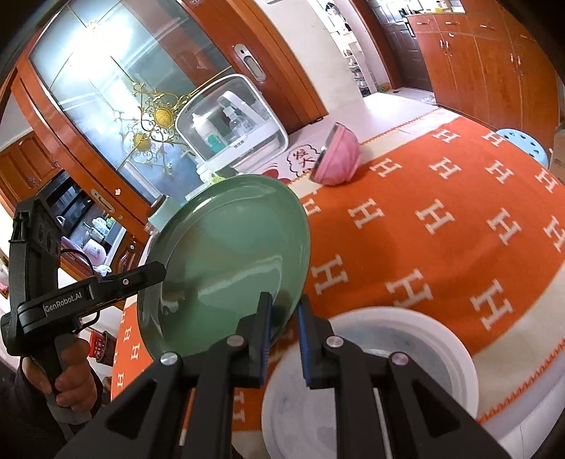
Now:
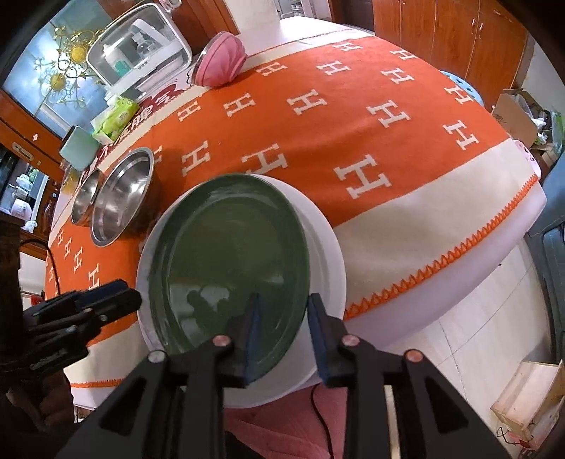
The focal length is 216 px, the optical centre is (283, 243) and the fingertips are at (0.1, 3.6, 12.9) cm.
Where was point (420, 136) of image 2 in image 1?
[530, 249]
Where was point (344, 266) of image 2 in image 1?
[479, 393]
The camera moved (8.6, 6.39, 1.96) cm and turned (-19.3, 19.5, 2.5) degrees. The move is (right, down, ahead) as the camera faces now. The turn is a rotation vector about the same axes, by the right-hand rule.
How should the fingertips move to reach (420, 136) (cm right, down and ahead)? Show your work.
Match in image 1: (530, 249)
Lens distortion: too large to triangulate
Estimated depth ≈ 19.7 cm
Right of the camera ≈ 16.5 cm
Down from the camera ≈ -12.8 cm
From the fingertips = (right, down, depth) - fingertips = (16.5, -12.8, 19.7) - (0.1, 3.6, 12.9) = (16.4, -16.4, 6.8) cm
Between the fingers? no
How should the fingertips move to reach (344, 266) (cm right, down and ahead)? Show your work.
Match in image 1: (479, 393)
Lens distortion: too large to triangulate
Estimated depth ≈ 16.6 cm
Right of the camera = (x - centre x) * depth / focal length = (344 - 283) * 16.6 / 216 = 4.7 cm
Down from the camera = (y - centre y) * depth / focal length = (266 - 243) * 16.6 / 216 = 1.8 cm
From the fingertips = (right, down, depth) - fingertips = (4.7, 1.8, 16.6) - (0.1, 3.6, 12.9) = (4.6, -1.8, 3.7) cm
Between the fingers? no
